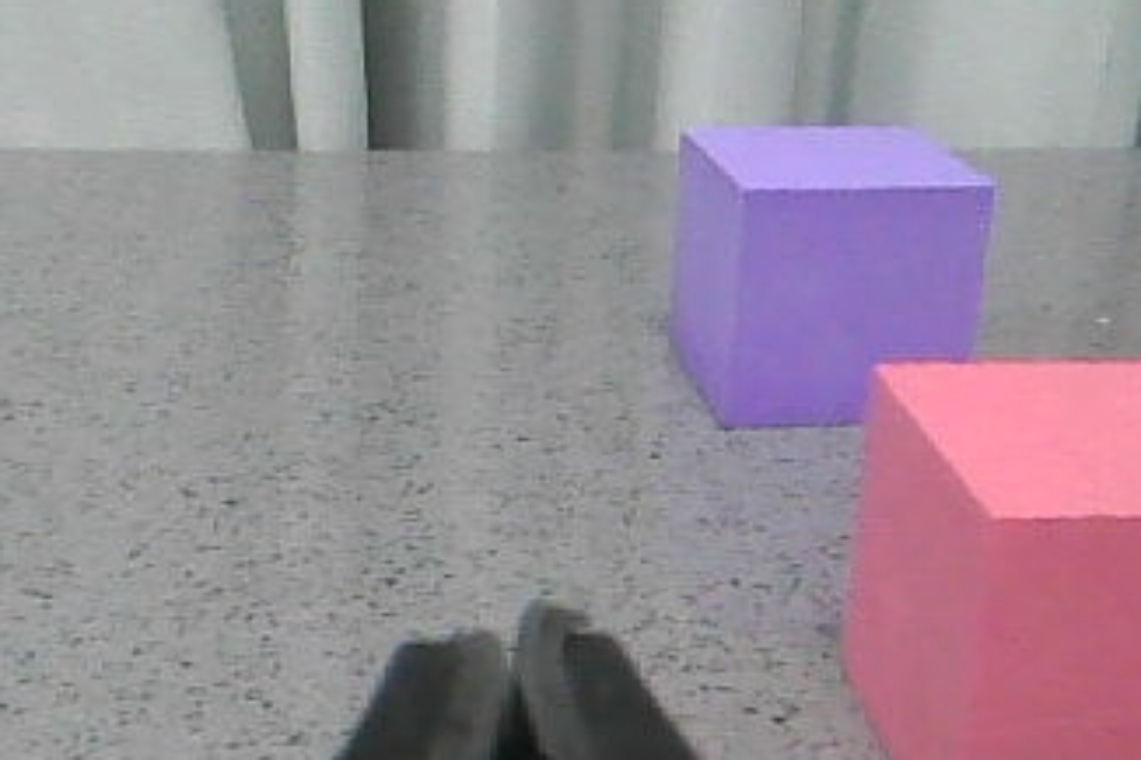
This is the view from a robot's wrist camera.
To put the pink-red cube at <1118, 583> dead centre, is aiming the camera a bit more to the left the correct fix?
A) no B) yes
A

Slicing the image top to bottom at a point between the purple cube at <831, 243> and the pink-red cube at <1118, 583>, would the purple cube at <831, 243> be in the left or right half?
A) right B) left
B

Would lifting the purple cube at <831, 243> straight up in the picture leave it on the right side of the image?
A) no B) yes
B

